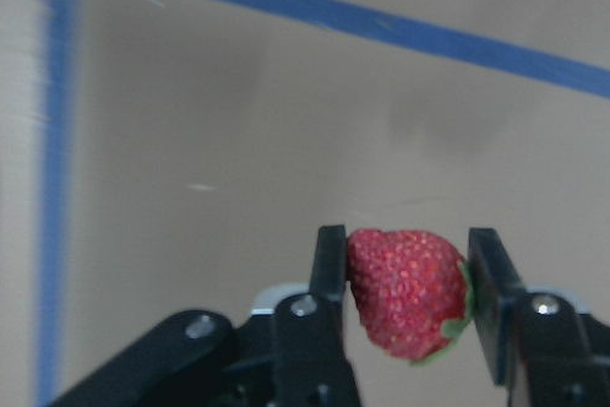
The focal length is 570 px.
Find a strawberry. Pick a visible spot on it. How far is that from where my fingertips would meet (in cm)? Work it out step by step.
Where the fingertips would meet: at (408, 261), depth ≈ 15.9 cm
Strawberry: at (408, 277), depth ≈ 13.2 cm
Ahead = object depth - fingertip depth = 13.2 - 15.9 = -2.7 cm
Right of the fingertips ≈ -0.2 cm
Down from the fingertips ≈ -0.3 cm
Distance = √(ahead² + right² + down²) = √((-2.7)² + (-0.2)² + (-0.3)²) = 2.7 cm
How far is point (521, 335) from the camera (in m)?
0.101
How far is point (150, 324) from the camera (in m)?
0.223
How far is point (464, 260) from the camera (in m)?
0.139
